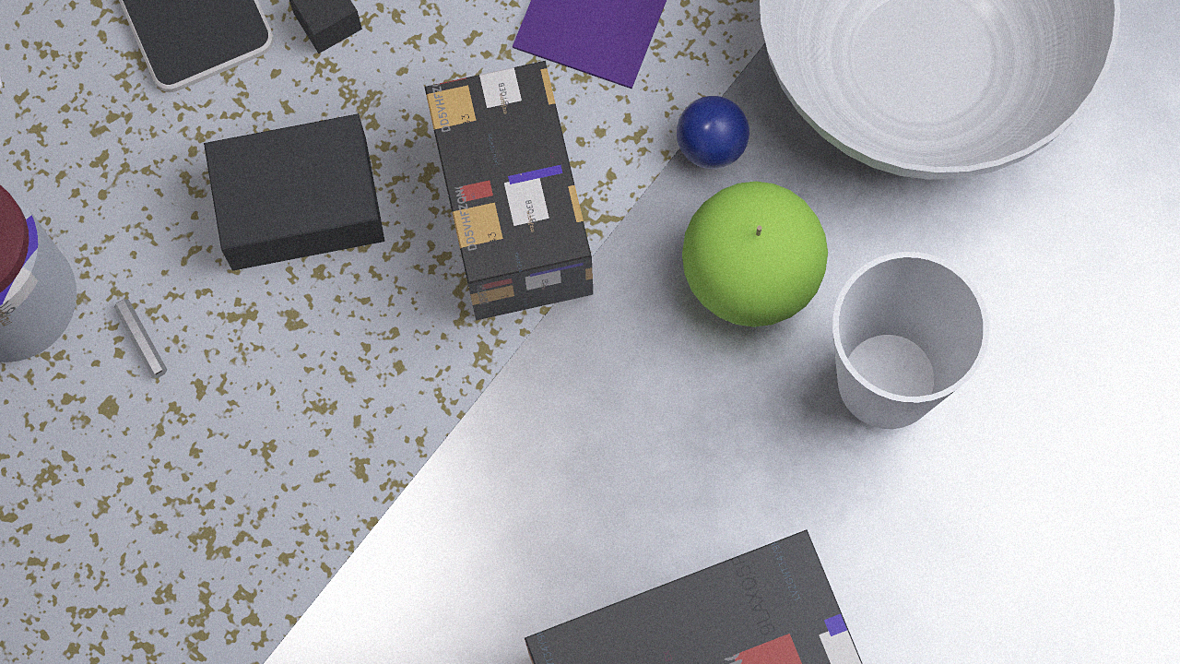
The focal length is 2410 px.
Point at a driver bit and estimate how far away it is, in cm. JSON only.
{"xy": [140, 338], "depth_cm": 132.1}
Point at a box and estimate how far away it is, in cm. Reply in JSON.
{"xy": [511, 190], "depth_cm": 127.4}
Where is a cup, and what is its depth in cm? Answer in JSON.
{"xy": [906, 337], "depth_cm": 132.0}
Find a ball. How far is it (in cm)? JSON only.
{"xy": [713, 132], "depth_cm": 131.6}
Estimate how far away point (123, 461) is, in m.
1.31
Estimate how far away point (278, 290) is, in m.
1.34
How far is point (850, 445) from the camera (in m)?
1.31
